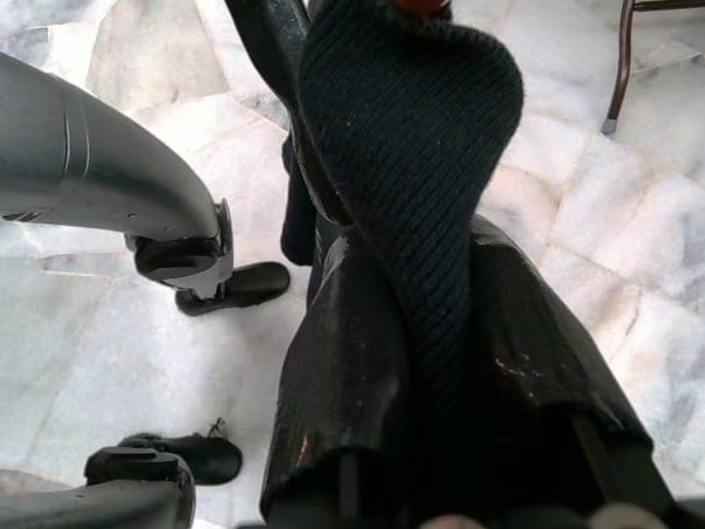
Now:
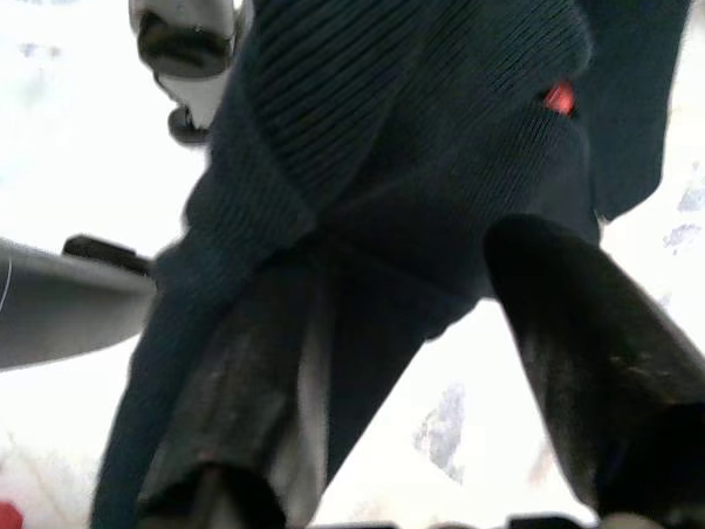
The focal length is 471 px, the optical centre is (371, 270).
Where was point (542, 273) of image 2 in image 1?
on the gripper
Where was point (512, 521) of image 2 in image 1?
on the gripper
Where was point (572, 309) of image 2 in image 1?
on the gripper
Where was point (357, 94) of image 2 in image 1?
moved
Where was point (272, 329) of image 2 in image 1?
on the gripper
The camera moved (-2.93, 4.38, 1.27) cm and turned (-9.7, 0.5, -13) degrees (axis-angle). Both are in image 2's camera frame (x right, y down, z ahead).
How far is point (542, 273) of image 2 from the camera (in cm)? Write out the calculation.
Same point in image 1: it moves with the camera, so can't triangulate
Estimated depth ≈ 7.7 cm
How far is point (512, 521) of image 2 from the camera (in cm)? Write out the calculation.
Same point in image 1: it moves with the camera, so can't triangulate
Estimated depth ≈ 6.0 cm
